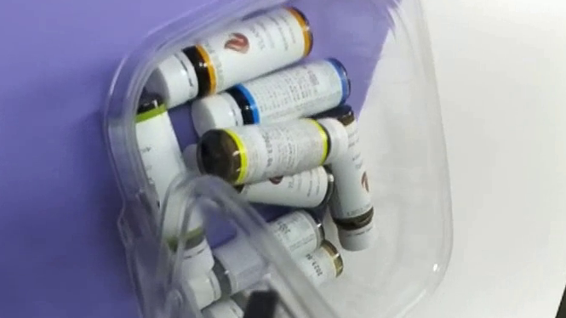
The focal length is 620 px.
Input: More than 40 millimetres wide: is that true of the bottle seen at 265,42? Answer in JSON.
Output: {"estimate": false}
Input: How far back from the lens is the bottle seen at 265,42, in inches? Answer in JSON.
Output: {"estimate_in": 10.9}
